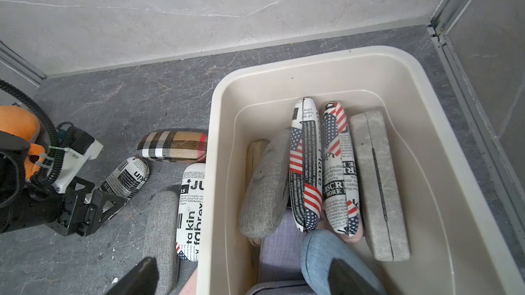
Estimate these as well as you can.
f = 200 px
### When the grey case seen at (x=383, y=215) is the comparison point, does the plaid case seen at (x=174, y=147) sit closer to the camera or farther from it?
farther

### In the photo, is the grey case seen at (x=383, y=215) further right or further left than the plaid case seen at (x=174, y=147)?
right

